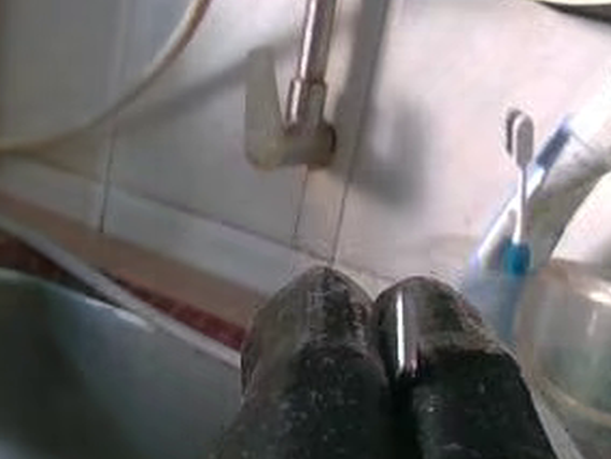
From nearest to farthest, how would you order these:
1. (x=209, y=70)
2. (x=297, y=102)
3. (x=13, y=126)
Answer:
(x=297, y=102) < (x=209, y=70) < (x=13, y=126)

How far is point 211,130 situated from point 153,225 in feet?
0.285

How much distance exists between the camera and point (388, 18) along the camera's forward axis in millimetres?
536

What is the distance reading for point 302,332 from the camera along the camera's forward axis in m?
0.077

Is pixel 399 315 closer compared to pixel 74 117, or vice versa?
pixel 399 315

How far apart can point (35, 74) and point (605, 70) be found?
1.379 feet

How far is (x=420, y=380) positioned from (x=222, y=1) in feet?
1.790

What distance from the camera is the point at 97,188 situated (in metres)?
0.657

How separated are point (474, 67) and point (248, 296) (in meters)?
0.209

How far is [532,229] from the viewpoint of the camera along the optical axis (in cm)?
44.2

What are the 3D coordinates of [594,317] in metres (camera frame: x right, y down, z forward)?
(0.129, 0.039, 0.385)

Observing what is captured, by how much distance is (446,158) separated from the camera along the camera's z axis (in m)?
0.531

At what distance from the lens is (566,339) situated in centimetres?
39.4

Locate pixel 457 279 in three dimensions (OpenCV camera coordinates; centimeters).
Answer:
(8.1, 2.7, 46.4)

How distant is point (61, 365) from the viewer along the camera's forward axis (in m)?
0.565

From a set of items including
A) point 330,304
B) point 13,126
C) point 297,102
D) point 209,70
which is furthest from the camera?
point 13,126

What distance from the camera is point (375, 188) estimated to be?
1.819 ft

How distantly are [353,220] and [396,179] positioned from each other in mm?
40

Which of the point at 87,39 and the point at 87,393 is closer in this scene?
the point at 87,393

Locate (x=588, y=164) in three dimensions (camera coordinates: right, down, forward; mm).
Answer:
(135, -31, 413)

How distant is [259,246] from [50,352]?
0.515 feet

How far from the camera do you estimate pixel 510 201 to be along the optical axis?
1.432 feet
